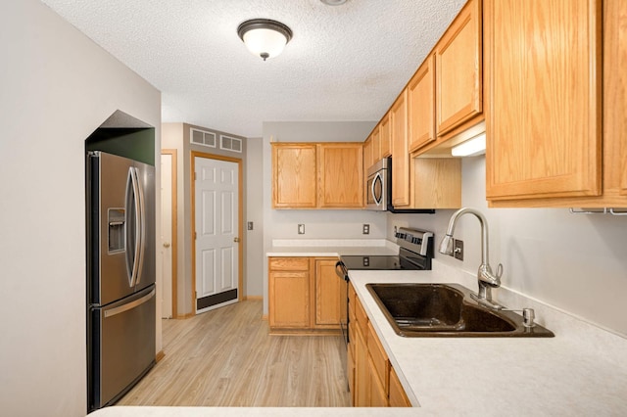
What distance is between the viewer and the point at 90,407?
2164 mm

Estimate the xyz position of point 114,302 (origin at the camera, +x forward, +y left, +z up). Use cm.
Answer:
(230, 140, -66)

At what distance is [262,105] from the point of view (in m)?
3.48

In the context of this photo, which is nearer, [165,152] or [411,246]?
[411,246]

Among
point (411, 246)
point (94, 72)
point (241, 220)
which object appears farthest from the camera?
point (241, 220)

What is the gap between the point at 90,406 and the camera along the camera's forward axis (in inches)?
85.4

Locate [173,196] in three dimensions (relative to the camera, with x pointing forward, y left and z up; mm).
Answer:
(4203, 1794, 157)

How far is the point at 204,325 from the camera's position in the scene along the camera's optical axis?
3961 mm

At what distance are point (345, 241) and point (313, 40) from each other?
2540 mm

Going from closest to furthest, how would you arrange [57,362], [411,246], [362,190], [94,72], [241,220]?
[57,362] → [94,72] → [411,246] → [362,190] → [241,220]

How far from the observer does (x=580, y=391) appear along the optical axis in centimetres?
87

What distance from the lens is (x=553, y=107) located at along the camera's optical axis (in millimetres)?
813

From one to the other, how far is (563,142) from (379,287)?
1.39 meters

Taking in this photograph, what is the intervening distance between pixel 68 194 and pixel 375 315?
1888mm

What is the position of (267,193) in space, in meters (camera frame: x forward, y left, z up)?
(4.11, 0.57, 0.19)

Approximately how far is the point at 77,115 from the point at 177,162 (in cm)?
215

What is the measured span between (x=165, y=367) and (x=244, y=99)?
262 cm

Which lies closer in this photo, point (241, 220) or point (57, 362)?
point (57, 362)

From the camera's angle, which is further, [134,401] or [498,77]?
[134,401]

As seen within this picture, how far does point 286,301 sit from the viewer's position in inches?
144

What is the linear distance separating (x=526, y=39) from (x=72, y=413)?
2842 mm

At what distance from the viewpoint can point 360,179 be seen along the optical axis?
390 centimetres

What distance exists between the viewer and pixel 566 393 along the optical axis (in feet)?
2.81
